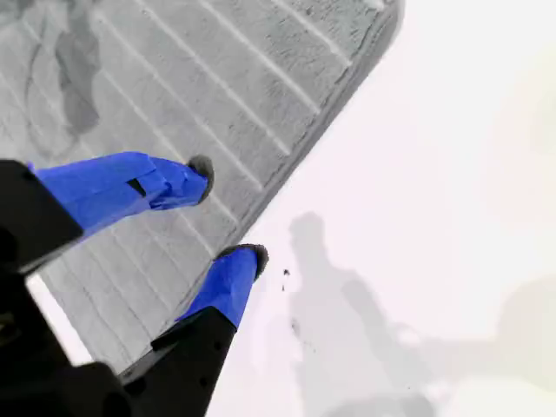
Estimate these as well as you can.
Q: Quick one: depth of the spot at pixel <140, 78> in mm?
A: 266 mm
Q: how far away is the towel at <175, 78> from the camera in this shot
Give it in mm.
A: 249 mm
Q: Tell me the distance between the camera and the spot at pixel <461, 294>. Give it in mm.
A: 170 mm
